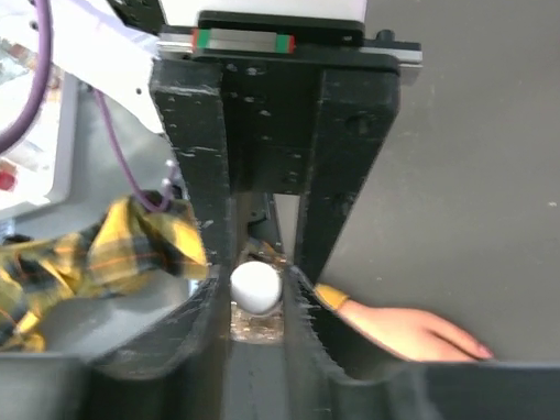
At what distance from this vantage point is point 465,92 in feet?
1.645

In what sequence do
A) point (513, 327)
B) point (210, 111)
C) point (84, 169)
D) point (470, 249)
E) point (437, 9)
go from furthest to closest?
point (84, 169), point (437, 9), point (470, 249), point (513, 327), point (210, 111)

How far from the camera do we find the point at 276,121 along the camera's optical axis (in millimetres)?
149

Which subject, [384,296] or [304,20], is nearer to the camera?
[304,20]

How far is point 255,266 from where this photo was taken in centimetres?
13.3

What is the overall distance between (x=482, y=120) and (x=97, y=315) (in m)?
0.544

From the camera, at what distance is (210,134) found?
131 mm

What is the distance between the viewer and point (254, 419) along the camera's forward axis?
462 mm

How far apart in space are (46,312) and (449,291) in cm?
50.4

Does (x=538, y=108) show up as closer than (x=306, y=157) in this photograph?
No

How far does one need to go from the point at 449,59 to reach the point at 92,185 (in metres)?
0.543

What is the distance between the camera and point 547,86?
1.542 feet

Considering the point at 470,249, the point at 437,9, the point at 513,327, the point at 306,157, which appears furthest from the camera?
the point at 437,9

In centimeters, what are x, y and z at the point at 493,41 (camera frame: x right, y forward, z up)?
(24.9, 51.0, 19.8)

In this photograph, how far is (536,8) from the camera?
0.503 m

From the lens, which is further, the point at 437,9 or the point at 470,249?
the point at 437,9

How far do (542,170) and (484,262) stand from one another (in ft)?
0.367

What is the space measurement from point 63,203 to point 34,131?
0.482 feet

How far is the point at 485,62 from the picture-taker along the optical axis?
1.657ft

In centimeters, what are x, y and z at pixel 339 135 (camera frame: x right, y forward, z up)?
(1.7, 12.7, 2.2)

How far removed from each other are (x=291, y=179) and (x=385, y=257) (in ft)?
1.025

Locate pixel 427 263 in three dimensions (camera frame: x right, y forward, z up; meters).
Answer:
(0.154, 0.455, -0.056)

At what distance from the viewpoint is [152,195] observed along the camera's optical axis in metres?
0.563
